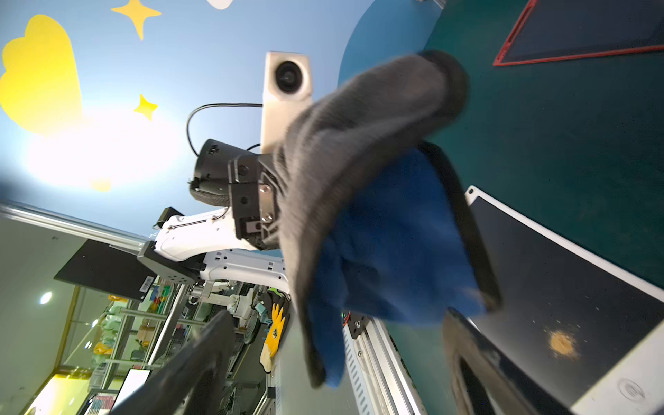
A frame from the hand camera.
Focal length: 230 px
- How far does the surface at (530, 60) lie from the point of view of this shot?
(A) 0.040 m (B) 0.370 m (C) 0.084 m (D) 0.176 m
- (B)
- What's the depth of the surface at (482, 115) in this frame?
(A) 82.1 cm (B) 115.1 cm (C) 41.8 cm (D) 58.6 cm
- (C)
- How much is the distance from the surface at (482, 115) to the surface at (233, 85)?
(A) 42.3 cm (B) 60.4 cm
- (B)
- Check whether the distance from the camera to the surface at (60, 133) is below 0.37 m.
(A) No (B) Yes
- (A)
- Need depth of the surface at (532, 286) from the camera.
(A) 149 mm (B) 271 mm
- (B)
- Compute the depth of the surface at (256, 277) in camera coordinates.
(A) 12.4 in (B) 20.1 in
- (B)
